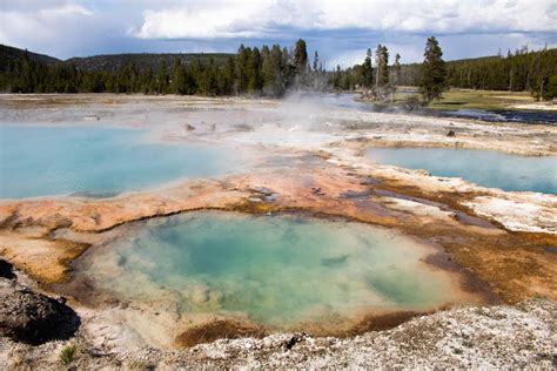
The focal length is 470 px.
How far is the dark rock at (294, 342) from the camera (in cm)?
736.5
